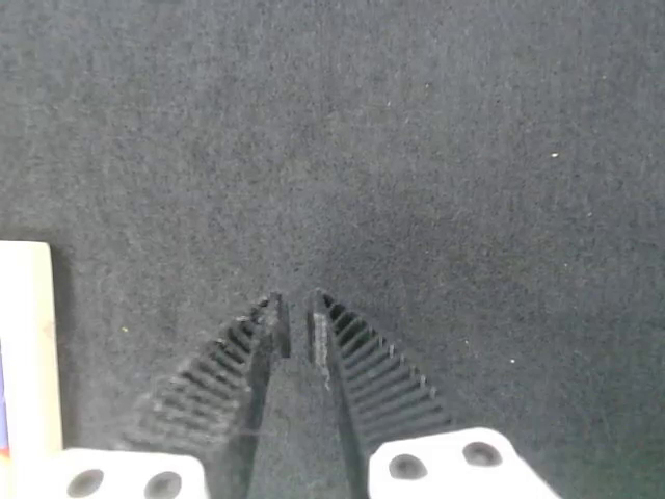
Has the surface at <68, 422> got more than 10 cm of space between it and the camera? Yes
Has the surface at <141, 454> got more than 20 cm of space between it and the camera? No
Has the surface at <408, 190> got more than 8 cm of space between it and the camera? Yes
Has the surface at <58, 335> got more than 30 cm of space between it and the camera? No
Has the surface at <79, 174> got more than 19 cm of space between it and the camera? No
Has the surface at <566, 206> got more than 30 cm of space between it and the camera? No
